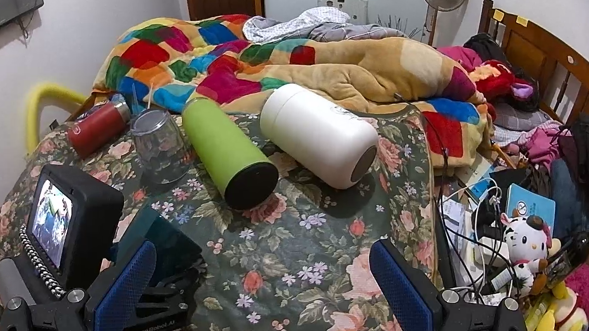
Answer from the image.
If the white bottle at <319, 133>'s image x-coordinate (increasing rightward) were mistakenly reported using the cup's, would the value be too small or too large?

too small

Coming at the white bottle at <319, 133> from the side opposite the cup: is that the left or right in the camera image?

right

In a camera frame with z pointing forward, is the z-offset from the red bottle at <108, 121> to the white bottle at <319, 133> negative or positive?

negative

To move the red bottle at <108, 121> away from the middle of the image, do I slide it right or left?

left

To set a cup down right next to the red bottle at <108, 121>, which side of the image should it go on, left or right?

left

